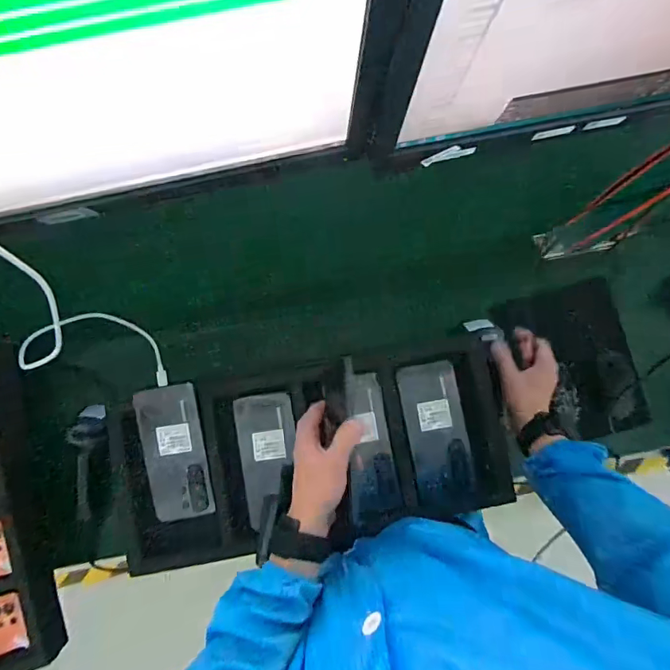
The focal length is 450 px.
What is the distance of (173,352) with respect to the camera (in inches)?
22.58

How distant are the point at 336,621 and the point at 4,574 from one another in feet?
1.884

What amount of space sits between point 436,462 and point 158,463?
0.352 m

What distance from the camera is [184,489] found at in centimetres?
57.4

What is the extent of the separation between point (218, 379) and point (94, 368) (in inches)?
10.79

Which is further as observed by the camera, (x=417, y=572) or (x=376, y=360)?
(x=376, y=360)

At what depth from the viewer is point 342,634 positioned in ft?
1.198

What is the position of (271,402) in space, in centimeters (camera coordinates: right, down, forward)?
(-8.2, 8.8, 59.0)

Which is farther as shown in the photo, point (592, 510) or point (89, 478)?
point (89, 478)

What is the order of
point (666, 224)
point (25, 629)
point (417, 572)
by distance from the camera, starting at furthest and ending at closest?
point (666, 224), point (25, 629), point (417, 572)

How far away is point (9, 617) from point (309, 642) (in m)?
0.558

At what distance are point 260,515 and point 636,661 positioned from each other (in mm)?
408

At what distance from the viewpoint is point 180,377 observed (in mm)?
577

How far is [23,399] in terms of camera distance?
2.266 feet

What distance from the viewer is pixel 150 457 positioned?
572mm

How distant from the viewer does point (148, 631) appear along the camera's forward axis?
1.879m

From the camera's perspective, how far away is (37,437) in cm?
69.1

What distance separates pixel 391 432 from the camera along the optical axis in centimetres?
58.5

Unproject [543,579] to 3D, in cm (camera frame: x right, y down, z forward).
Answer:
(16.0, 18.8, 34.8)

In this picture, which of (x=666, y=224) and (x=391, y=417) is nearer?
(x=391, y=417)

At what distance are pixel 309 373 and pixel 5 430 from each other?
49.4 cm

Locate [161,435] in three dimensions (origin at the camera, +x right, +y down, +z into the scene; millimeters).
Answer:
(-220, 127, 572)

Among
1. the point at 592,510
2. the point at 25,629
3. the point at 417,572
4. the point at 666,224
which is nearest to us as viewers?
the point at 417,572
